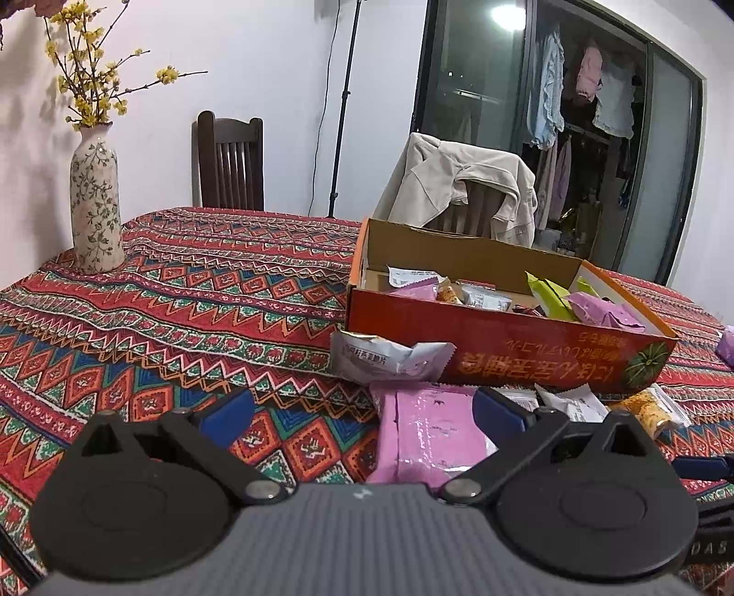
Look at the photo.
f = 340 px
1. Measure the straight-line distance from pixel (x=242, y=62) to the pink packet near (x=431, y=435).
110.0 centimetres
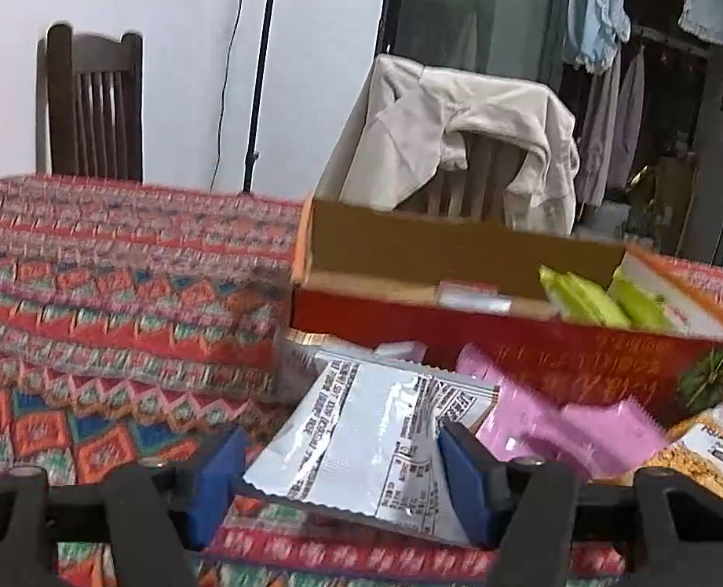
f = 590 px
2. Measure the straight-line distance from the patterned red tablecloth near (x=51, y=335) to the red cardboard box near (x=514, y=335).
29.3 centimetres
